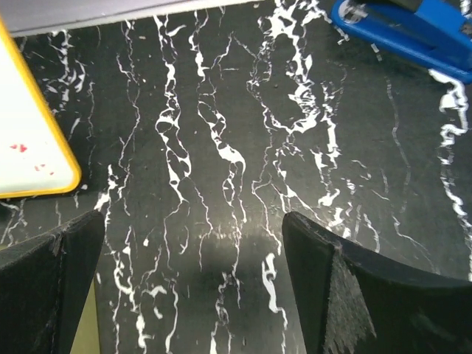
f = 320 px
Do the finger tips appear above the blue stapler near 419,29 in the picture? No.
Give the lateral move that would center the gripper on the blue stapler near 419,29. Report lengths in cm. Maybe 20.3 cm right.
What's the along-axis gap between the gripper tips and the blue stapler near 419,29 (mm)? 206 mm.
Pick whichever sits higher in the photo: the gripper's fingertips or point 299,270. The gripper's fingertips are higher in the photo.
